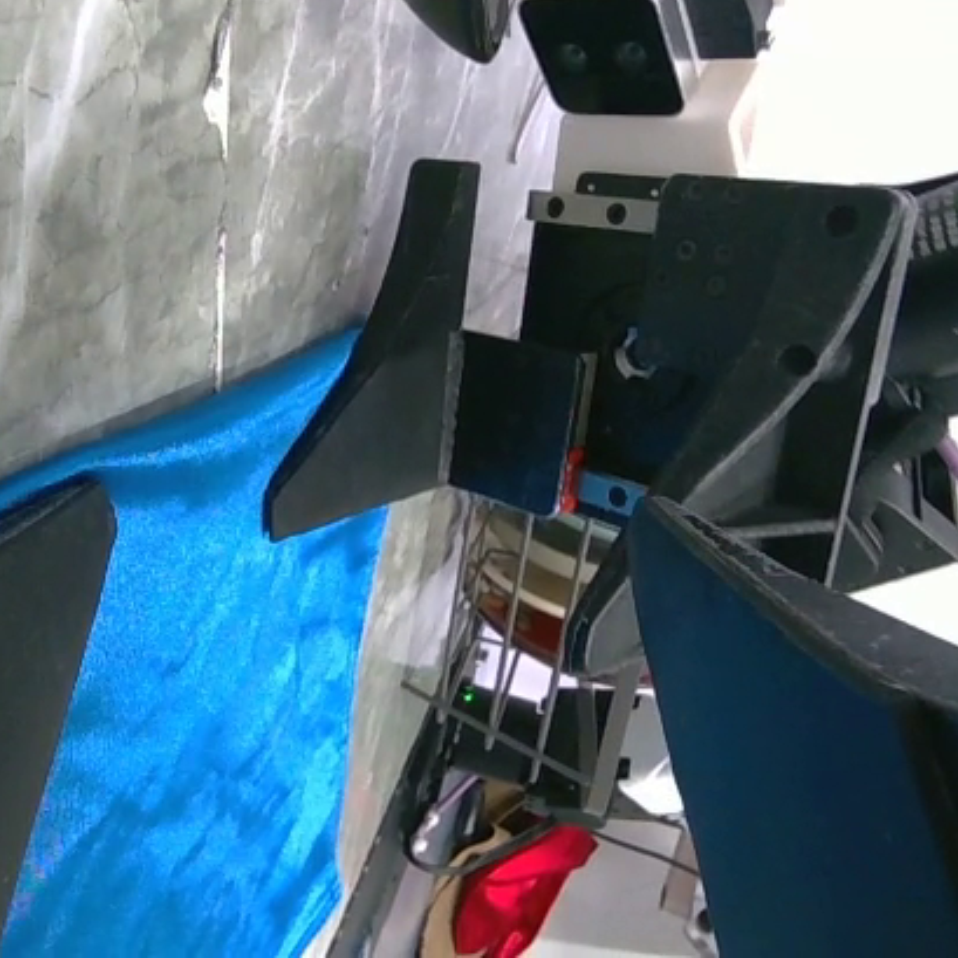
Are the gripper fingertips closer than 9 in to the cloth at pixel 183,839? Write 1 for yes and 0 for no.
1

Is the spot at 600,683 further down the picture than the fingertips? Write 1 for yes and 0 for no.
1

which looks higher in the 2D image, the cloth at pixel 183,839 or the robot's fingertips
the robot's fingertips

